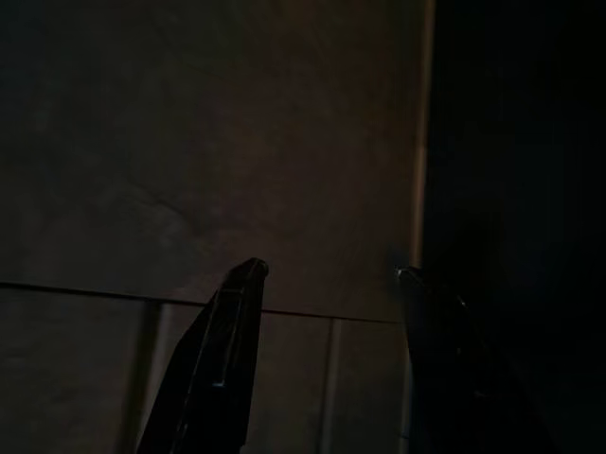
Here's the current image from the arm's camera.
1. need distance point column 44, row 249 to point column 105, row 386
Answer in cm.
approx. 9.7 centimeters
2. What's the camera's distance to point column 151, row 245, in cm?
approx. 27.8 centimeters
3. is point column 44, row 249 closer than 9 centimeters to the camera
no
